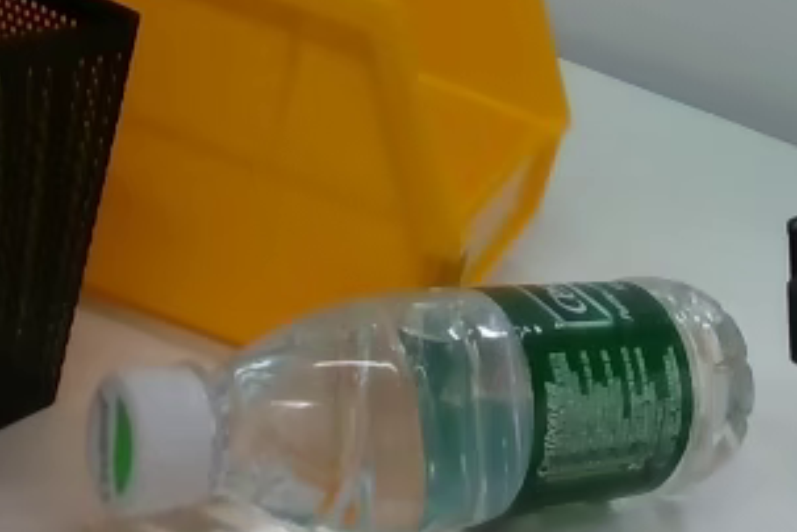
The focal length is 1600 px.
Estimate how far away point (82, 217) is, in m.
0.393
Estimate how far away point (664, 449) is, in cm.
41.8
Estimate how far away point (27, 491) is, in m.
0.381
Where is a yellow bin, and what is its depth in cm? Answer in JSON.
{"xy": [343, 122], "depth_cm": 43.1}
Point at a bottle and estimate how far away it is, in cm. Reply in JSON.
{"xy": [424, 412], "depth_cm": 37.8}
